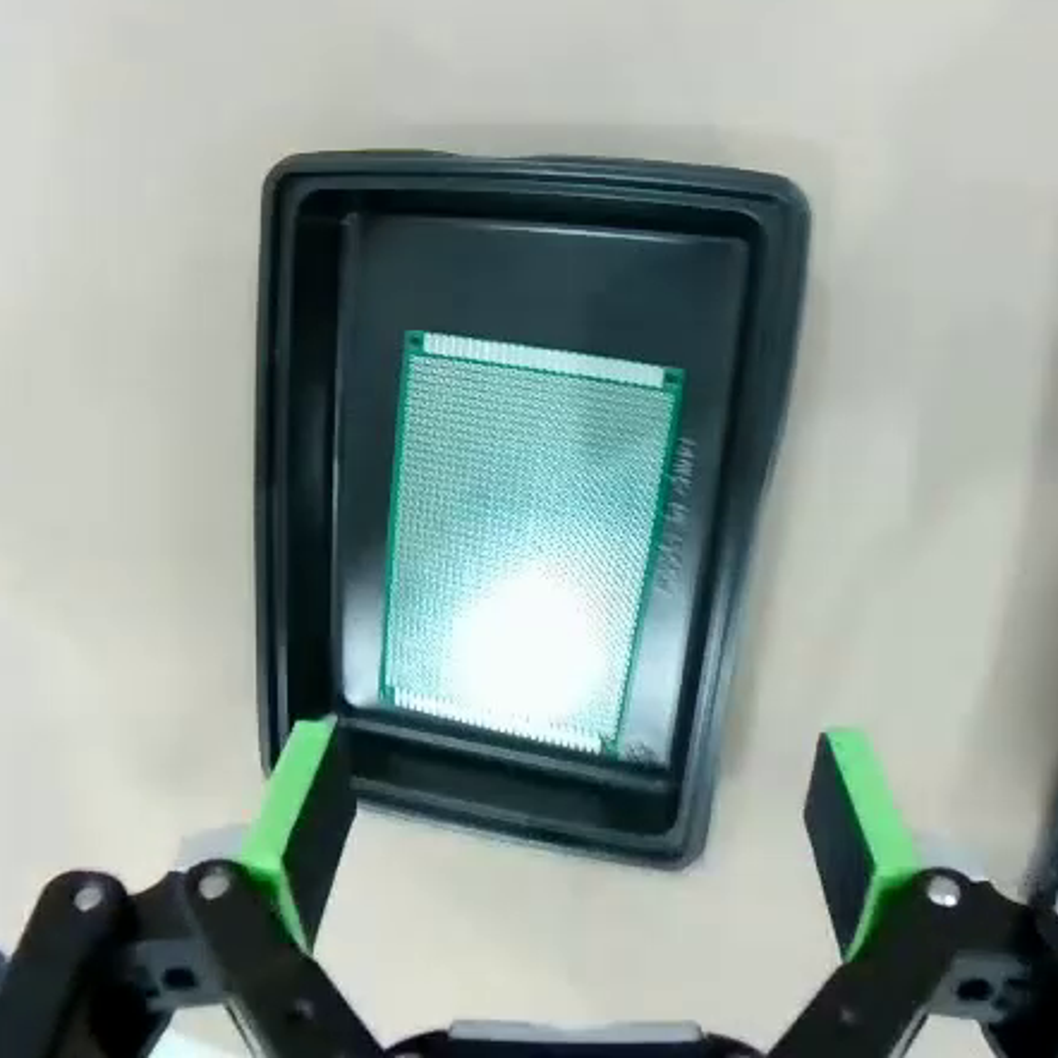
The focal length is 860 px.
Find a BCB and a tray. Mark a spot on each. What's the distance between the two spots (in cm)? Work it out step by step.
BCB: at (532, 542), depth ≈ 24.9 cm
Tray: at (293, 460), depth ≈ 23.4 cm
Difference across the image ≈ 7.1 cm
Depth difference = 24.9 − 23.4 = 1.5 cm
Straight-line distance = √(difference across the image² + depth difference²) = √(7.1² + 1.5²) = 7.3 cm
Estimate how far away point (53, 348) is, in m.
0.271
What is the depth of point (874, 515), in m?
0.228
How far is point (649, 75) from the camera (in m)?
0.211
